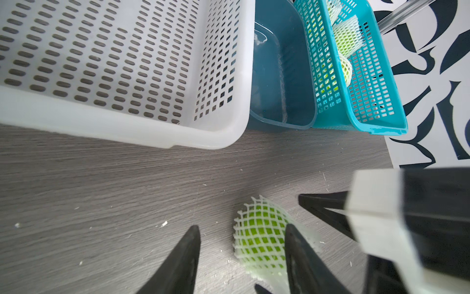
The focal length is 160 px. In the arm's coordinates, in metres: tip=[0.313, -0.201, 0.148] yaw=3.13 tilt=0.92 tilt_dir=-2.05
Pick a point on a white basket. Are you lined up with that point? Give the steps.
White basket: at (136, 71)
Where the gripper would land if lowered vertically: (185, 216)
Offset right in the picture ≈ -0.079 m
Offset up in the picture ≈ 0.161 m
Picture right, in the arm's axes = (cos(yaw), sin(yaw)) = (cos(3.13), sin(3.13)) = (-1.000, 0.012)
Picture up, in the arm's axes = (-sin(yaw), cos(yaw)) = (-0.012, -1.000)
Move = offset right * picture right + offset up * picture up = -0.079 * (-1.000, 0.012) + 0.161 * (-0.012, -1.000) = (0.077, -0.162) m
Target = tip + move = (0.313, -0.201) + (0.077, -0.162) = (0.390, -0.363) m
Distance to move = sqrt(0.077^2 + (-0.162)^2) = 0.179 m
Lined up (within 0.02 m)? 0.179 >= 0.02, so no
